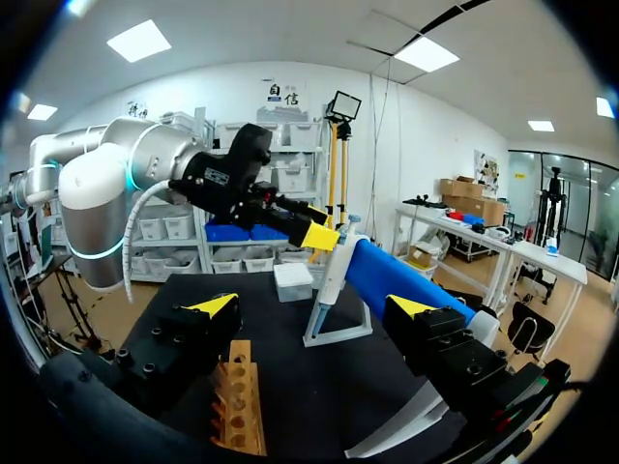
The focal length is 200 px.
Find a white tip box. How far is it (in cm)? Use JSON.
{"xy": [292, 282], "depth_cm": 56.6}
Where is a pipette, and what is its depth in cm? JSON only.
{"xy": [331, 280], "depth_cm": 30.0}
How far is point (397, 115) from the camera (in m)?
2.43
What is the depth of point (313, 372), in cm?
32.6
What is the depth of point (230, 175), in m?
0.20
